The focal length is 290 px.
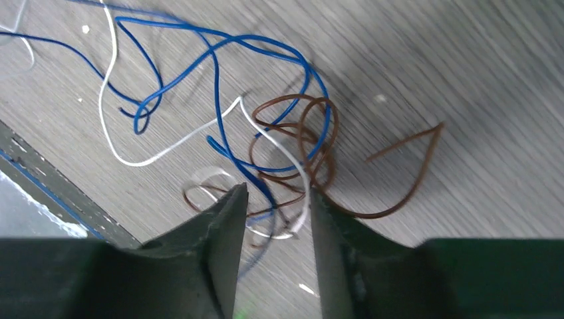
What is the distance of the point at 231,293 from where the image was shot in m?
0.10

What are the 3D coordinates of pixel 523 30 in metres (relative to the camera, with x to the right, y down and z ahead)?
(0.078, -0.042, 0.093)

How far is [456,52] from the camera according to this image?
0.10m

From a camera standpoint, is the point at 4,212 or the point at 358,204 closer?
the point at 358,204

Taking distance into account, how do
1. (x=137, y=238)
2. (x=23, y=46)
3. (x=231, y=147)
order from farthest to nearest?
(x=137, y=238) > (x=23, y=46) > (x=231, y=147)

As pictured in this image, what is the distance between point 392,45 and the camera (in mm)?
110

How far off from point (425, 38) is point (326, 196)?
72 mm

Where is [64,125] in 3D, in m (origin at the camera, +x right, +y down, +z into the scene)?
(-0.186, -0.030, 0.241)

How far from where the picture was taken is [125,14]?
0.15 metres

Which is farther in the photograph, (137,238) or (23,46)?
(137,238)

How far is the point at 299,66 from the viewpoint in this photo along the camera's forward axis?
130mm

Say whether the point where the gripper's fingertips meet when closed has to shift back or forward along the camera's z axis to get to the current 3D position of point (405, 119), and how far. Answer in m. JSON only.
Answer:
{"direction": "back", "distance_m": 0.026}

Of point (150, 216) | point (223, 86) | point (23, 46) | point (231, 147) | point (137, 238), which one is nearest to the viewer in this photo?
point (223, 86)

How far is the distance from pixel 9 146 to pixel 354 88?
14.93 inches

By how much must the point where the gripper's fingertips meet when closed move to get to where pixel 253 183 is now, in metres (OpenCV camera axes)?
(-0.016, -0.002, 0.035)

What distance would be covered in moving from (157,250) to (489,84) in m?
0.12

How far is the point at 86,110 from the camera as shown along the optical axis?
21.6 centimetres

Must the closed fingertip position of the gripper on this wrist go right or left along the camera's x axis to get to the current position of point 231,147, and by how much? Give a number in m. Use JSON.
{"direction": "left", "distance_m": 0.029}

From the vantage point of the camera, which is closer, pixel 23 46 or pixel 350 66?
pixel 350 66

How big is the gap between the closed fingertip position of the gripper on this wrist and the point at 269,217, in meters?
0.05

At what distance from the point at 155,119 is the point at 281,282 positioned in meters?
0.16

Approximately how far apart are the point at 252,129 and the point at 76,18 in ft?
0.41

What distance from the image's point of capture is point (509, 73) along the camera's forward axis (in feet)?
0.33

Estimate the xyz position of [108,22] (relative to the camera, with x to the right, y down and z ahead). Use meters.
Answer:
(-0.099, -0.078, 0.161)

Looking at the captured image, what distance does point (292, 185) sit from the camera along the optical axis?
6.74 inches

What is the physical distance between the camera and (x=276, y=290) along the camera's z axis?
9.66 inches

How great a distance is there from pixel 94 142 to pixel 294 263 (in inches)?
7.47
